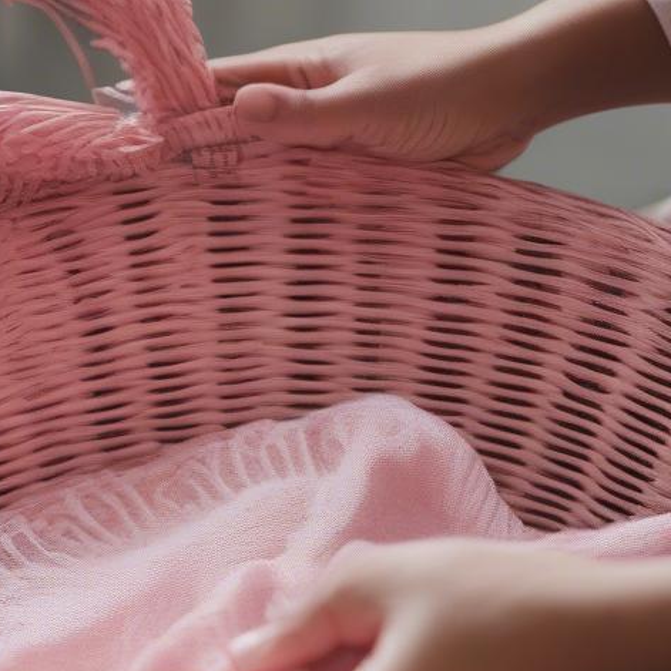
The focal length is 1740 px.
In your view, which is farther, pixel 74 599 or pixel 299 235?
pixel 299 235

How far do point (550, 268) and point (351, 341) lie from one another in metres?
0.10

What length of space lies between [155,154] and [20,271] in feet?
0.28

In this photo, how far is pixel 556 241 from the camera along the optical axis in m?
0.84

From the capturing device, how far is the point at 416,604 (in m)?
0.50

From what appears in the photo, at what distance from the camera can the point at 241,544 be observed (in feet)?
2.34

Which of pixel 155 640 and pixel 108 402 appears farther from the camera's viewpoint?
pixel 108 402

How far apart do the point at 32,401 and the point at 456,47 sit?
0.26m

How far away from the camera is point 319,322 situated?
0.86 m

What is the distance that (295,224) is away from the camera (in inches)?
33.6

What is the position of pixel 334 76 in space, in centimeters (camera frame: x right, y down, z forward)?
(0, -12, 82)

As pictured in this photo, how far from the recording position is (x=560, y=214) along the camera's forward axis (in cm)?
84

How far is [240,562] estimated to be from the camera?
27.9 inches

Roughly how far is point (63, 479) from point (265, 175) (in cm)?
17

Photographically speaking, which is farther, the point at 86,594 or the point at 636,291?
the point at 636,291

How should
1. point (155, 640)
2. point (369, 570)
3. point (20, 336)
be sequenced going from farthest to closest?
point (20, 336) → point (155, 640) → point (369, 570)

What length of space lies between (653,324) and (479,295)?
3.3 inches

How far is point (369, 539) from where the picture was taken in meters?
0.72

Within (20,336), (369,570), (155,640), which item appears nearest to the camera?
(369,570)

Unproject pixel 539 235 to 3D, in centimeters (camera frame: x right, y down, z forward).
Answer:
(10, -5, 84)

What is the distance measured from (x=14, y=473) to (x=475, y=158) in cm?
27

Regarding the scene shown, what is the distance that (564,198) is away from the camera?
2.77ft

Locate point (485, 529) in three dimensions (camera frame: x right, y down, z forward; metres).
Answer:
(0.06, 0.08, 0.76)
